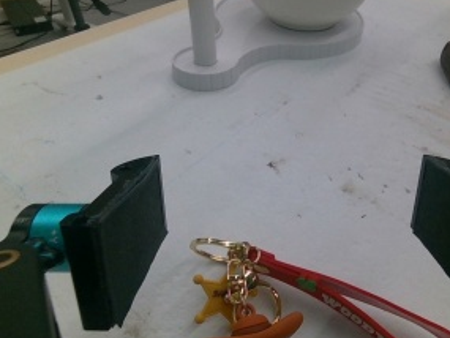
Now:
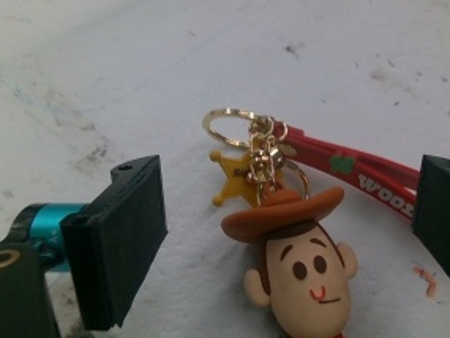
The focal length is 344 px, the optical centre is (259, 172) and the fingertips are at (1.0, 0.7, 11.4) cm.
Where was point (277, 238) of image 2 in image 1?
out of view
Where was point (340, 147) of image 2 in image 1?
[304, 270]
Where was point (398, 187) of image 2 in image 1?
[354, 308]
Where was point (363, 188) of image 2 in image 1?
[328, 303]
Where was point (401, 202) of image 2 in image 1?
[359, 320]
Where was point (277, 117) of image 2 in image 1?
[251, 242]
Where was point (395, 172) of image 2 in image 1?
[353, 295]
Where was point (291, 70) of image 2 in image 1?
[272, 185]
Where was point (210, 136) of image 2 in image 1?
[197, 254]
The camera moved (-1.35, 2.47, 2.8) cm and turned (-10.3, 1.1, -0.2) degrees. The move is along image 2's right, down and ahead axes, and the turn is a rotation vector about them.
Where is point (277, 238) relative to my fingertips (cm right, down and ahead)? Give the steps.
In image 1: out of view, so can't triangulate
Depth by eye ≈ 10.6 cm
Right of the camera = (x - centre x) × depth / focal length = (277 - 259) × 10.6 / 344 = 0.6 cm
Down from the camera = (y - centre y) × depth / focal length = (238 - 172) × 10.6 / 344 = 2.0 cm
Offset = (right, down, depth) - fingertips = (0.6, 2.0, 10.6) - (1.0, 0.7, 11.4) = (-0.4, 1.3, -0.8) cm
Between the fingers? maybe
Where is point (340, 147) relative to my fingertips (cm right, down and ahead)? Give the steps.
In image 1: (304, 270)
Lens distortion: small
With the camera's turn undone = (304, 270) rotated by (10.3, -1.1, 0.2) degrees = (296, 206)
Disparity in y = 206 - 147 = 59 px
Pixels from centre = 206 - 172 = 34 px
Depth = (focal length × move down - pixels from centre × move ahead) / disparity = (344 × 2.47 - 34 × 2.8) / 59 = (849.68 - 95.2) / 59 = 754.48 / 59 = 12.8 cm
Right of the camera = (x - centre x) × depth / focal length = (340 - 259) × 12.8 / 344 = 3.0 cm
Down from the camera = (y - centre y) × depth / focal length = (147 - 172) × 12.8 / 344 = -0.9 cm
Offset = (right, down, depth) - fingertips = (3.0, -0.9, 12.8) - (1.0, 0.7, 11.4) = (2.0, -1.6, 1.4) cm
Between the fingers? no
